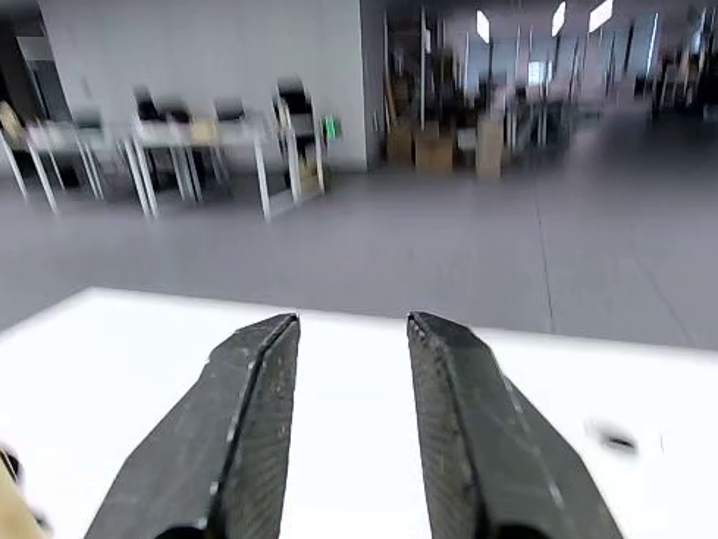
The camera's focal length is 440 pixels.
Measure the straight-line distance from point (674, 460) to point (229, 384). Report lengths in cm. Straight line: 37.0 centimeters.
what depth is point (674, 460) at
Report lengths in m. Depth: 0.314 meters.
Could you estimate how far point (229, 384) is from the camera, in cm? About 6.6 centimeters.
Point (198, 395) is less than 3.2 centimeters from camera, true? no
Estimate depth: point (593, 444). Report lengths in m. Looks like 0.332 meters.
